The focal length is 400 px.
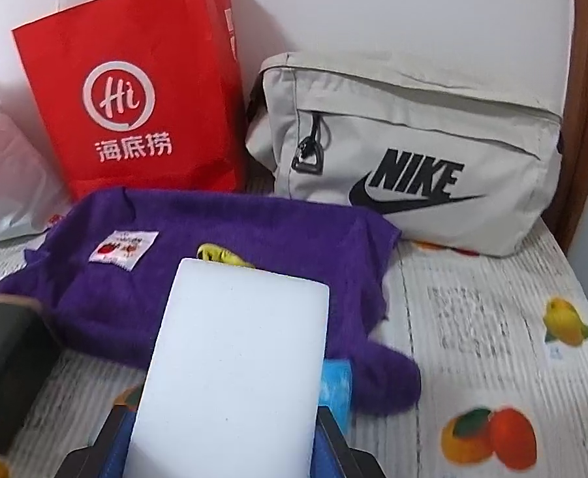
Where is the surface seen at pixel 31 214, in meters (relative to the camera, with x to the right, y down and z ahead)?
(-0.332, -0.045, 0.439)

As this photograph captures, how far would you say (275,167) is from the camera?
0.468 metres

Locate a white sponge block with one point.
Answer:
(233, 391)

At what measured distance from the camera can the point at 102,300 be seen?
35.0cm

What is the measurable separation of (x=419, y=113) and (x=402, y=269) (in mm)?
157

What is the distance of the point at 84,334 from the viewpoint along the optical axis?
28.6 centimetres

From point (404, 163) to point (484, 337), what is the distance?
17.8cm

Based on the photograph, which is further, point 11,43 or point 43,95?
point 11,43

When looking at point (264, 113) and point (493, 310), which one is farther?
point (264, 113)

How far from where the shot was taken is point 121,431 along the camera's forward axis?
88 millimetres

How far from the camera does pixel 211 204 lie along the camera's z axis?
0.439 metres

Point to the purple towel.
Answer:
(158, 292)

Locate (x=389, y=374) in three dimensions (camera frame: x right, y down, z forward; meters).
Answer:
(0.070, 0.091, 0.266)

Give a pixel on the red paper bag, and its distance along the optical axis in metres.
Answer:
(141, 104), 0.401 metres

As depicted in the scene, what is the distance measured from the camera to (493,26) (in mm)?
446

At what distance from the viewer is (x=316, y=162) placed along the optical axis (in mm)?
404

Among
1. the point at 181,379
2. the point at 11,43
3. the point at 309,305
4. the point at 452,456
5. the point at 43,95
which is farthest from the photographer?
the point at 11,43

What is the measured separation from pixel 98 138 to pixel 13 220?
157 millimetres

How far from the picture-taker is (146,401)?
9.9cm

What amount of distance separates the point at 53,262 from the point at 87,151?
15.1cm
